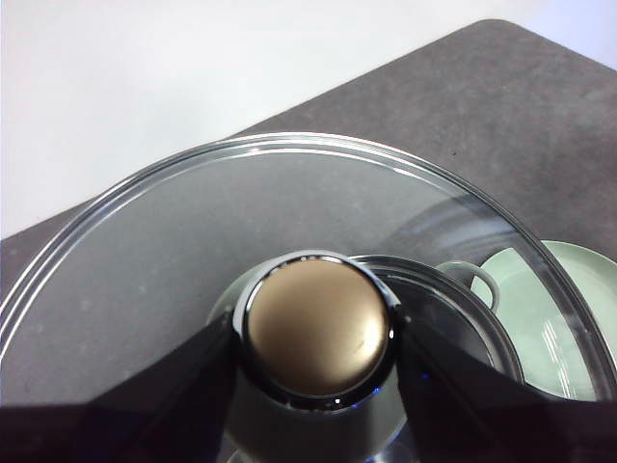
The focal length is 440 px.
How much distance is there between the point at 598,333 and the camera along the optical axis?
166 millimetres

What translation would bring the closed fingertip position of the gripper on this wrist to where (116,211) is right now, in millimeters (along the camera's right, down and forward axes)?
(-82, -35, 48)

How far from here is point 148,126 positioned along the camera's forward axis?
691mm

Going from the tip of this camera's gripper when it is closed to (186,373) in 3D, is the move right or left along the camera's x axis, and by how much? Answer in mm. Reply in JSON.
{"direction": "left", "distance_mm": 26}

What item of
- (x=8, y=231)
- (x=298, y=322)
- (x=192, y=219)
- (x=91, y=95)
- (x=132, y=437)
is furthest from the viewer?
(x=8, y=231)

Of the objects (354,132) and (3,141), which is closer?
(3,141)

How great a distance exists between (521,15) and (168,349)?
1.01 meters

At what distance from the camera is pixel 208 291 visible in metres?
0.57

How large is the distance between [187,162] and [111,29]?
1.619 ft

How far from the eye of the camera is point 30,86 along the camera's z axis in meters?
0.56

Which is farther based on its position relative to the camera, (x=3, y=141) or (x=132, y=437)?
(x=3, y=141)

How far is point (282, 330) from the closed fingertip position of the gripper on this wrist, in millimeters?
27

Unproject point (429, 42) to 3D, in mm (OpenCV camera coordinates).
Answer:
(244, -406, 944)

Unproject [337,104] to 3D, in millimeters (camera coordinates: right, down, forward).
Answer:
(43, -245, 843)

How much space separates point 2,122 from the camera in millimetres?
570

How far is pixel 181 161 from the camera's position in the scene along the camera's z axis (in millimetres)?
186

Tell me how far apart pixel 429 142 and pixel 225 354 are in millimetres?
703

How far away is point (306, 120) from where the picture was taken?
82.0cm

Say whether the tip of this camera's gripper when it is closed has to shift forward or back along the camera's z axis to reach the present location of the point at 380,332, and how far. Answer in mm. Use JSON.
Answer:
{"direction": "back", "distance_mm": 24}

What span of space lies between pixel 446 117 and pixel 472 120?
0.04 meters

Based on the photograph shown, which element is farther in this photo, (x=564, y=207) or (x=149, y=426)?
(x=564, y=207)

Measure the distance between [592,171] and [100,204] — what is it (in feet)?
2.33

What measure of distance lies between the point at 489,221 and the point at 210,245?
419 millimetres

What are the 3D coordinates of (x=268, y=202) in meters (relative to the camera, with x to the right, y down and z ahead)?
(-0.058, -0.037, 0.538)

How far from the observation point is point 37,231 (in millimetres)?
700

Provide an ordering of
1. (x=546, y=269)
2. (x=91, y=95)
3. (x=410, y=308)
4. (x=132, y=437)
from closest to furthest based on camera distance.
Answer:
1. (x=132, y=437)
2. (x=546, y=269)
3. (x=410, y=308)
4. (x=91, y=95)

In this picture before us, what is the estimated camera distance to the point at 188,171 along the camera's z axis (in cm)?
18.9
